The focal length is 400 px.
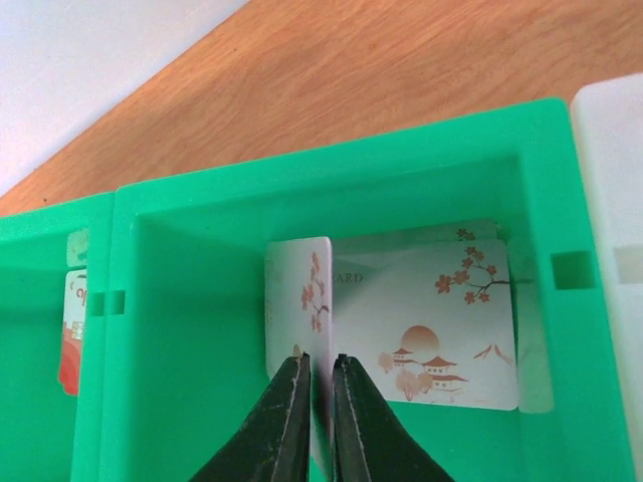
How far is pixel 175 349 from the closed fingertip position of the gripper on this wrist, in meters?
0.051

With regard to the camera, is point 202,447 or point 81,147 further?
point 81,147

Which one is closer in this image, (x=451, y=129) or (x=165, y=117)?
(x=451, y=129)

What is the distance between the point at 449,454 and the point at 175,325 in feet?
0.343

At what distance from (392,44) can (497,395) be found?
5.94 inches

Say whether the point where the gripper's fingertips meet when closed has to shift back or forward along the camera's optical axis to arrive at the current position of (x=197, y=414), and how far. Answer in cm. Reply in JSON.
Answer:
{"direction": "forward", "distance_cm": 3.1}

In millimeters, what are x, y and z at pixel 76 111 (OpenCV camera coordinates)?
(-152, -80, 247)

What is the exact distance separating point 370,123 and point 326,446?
136mm

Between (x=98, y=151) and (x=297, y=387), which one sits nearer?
(x=297, y=387)

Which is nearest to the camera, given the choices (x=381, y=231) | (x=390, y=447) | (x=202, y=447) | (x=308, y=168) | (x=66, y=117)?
(x=390, y=447)

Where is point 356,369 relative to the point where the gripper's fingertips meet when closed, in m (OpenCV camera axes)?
(0.007, -0.006, -0.011)

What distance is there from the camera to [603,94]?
0.250 ft

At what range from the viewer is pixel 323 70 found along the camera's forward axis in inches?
7.54

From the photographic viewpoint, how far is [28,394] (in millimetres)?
189

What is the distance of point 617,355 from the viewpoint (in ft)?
0.232

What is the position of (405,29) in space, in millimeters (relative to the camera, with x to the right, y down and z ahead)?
(40, -95, 178)

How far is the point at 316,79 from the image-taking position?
0.192 meters

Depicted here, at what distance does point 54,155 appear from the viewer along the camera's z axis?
0.261m

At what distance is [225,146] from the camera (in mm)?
206

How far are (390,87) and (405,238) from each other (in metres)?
0.074

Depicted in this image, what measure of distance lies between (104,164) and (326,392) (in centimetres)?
21.7

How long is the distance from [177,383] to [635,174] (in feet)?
0.412

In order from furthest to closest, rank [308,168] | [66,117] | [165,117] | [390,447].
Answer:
[66,117], [165,117], [308,168], [390,447]

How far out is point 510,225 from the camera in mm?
129

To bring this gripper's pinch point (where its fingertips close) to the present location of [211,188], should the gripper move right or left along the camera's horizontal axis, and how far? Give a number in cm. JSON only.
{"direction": "left", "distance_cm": 2.9}

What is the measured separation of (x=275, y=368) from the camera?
145 millimetres

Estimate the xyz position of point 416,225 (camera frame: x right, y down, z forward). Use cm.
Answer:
(3.5, -0.5, 14.1)
